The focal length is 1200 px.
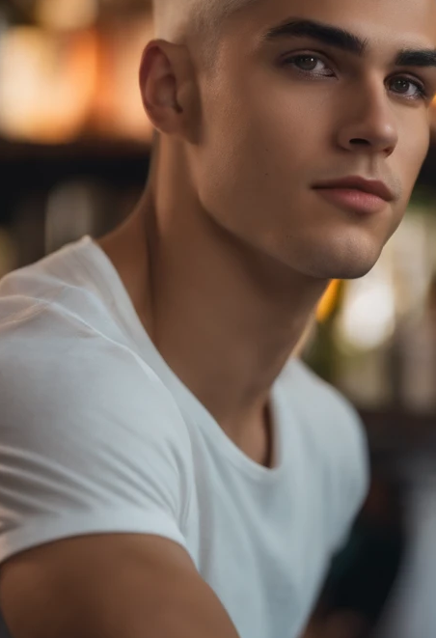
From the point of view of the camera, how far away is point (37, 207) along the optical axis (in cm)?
214

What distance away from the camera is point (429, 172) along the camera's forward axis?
1.97 meters

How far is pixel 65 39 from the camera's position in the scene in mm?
1953

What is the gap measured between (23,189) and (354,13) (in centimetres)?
140

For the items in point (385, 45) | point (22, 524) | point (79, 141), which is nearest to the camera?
point (22, 524)

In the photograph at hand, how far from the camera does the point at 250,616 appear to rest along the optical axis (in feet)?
3.25

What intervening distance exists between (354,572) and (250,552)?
49 centimetres

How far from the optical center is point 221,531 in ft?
3.10

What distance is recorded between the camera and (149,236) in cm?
99

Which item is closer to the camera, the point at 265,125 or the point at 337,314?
the point at 265,125

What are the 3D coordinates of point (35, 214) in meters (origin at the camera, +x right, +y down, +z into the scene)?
(-0.32, -0.18, 2.14)

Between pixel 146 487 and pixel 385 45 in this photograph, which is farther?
pixel 385 45

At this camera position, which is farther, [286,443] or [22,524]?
[286,443]

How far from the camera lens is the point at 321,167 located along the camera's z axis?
33.5 inches

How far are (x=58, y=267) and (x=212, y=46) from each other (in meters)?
0.20

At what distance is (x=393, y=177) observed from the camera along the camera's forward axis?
869mm

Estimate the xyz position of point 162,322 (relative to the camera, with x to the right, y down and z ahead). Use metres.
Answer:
(-0.04, 0.00, 0.95)

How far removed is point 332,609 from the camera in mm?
1384

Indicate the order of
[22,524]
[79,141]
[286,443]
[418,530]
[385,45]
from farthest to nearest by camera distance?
[79,141] → [418,530] → [286,443] → [385,45] → [22,524]

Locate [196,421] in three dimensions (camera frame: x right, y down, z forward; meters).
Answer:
(-0.02, 0.08, 0.92)

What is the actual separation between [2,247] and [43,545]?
4.90 feet

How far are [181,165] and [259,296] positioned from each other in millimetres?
120

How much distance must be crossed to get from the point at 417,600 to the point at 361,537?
182 mm
